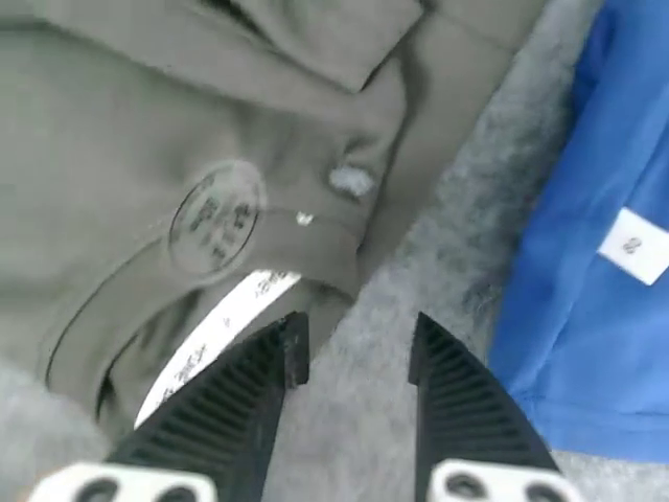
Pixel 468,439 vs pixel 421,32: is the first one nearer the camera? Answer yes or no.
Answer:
yes
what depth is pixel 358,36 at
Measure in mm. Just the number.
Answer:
135
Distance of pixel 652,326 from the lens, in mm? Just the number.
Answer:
139
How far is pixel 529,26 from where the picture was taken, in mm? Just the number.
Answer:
139
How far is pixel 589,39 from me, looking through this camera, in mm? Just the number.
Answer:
135
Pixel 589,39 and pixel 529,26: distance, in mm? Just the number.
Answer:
17
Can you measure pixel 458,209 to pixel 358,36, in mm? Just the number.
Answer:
62
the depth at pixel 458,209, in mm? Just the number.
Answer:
155
